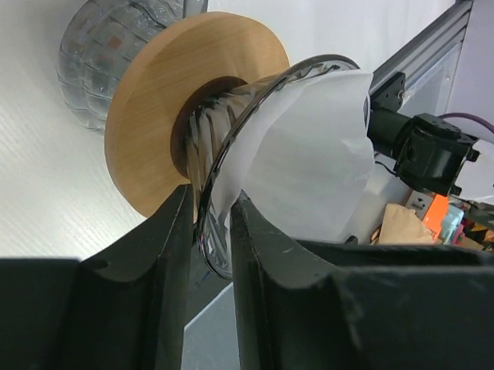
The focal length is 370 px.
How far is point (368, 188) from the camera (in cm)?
67.2
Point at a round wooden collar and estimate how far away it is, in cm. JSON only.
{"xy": [182, 64], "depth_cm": 14.7}
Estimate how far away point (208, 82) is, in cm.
15.6
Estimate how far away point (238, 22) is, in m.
0.160
